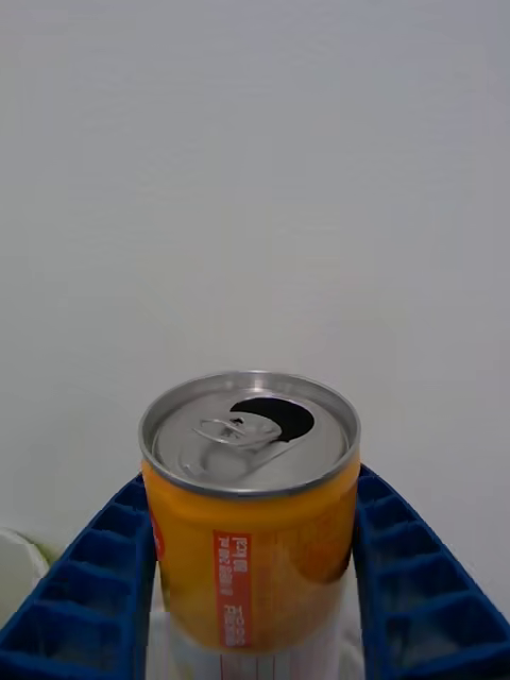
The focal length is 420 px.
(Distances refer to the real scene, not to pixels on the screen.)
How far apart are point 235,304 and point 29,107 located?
0.476 ft

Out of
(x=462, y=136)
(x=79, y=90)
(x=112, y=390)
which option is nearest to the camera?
(x=462, y=136)

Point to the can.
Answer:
(250,499)

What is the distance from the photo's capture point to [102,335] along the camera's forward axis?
0.764 feet

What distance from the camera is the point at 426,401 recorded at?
200 millimetres

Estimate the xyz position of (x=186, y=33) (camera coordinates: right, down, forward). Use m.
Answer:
(-0.029, -0.139, 0.185)

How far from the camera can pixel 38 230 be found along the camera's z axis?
8.83 inches

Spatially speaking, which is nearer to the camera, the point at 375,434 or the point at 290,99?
the point at 290,99

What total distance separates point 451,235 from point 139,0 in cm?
17.4

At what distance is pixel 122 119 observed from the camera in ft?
0.654

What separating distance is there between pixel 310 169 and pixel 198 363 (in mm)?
111

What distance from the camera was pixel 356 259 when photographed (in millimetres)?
190

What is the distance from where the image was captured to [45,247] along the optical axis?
8.91 inches

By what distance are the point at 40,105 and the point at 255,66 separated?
0.364 ft

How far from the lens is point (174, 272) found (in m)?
0.212

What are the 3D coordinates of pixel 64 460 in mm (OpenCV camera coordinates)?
(-119, 75, 264)

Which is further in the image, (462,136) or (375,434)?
(375,434)

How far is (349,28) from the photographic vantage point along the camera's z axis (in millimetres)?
170
